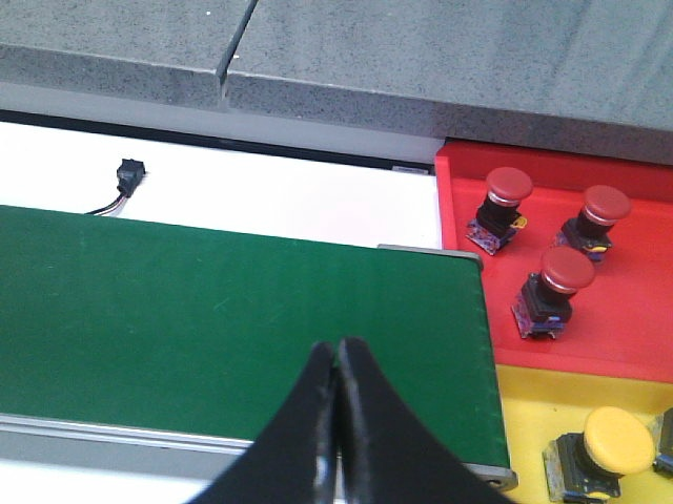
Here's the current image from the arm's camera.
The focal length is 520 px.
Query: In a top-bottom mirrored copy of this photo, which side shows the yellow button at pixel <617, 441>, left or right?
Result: Right.
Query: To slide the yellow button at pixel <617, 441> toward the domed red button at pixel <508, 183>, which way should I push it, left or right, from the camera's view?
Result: Left.
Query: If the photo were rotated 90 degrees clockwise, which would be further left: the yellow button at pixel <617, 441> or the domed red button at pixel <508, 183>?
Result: The yellow button.
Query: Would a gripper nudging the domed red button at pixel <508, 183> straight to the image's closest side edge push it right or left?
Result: Right.
